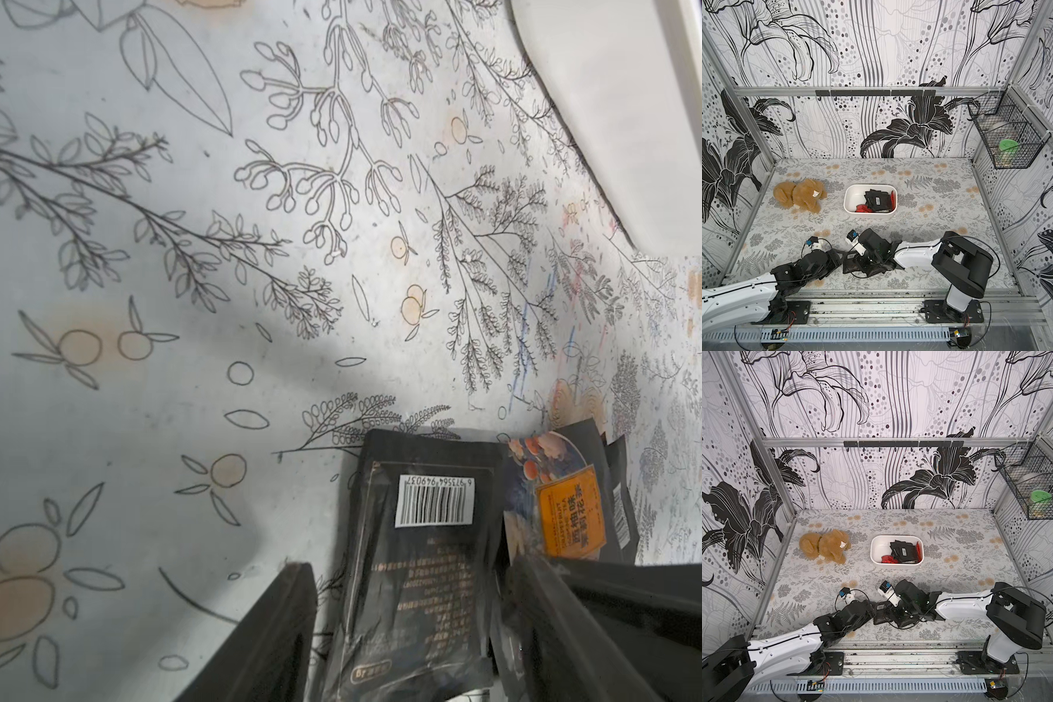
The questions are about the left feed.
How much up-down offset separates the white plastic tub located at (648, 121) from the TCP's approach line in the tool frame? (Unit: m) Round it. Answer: 0.10 m up
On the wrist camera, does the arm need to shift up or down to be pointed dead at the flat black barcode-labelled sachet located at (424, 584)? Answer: down
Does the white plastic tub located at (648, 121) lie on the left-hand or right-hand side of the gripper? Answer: right
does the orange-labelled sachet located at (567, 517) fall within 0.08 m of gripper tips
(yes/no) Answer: no
